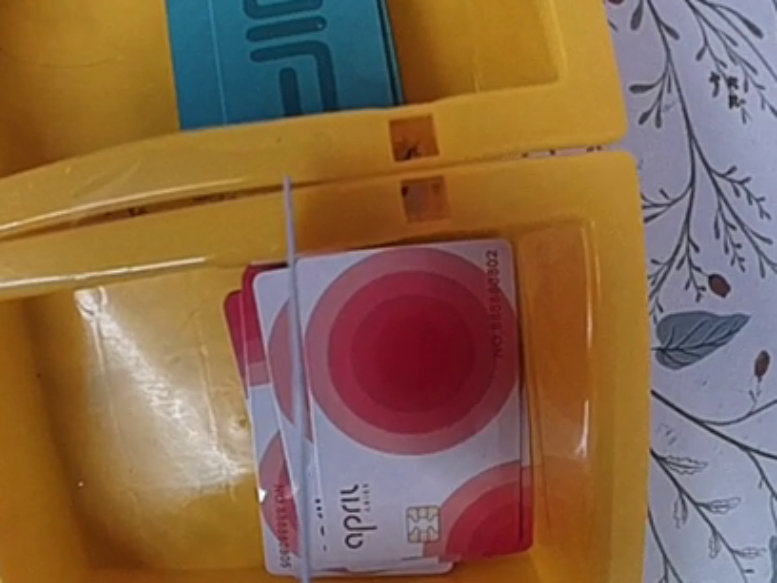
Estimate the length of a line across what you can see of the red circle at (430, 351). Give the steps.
Physical size ≈ 5.3 cm
Opposite edges: (305, 351), (517, 351)
Size in the image = 517 - 305 = 212 px
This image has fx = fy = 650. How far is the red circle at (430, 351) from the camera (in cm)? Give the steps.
Depth = focal length × physical size / size in the image = 650 × 5.3 / 212 = 16.2 cm
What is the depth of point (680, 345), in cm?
16.8
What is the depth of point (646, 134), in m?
0.160
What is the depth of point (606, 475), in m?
0.101
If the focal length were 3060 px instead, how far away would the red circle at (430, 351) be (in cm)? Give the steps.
Depth = focal length × physical size / size in the image = 3060 × 5.3 / 212 = 76.5 cm
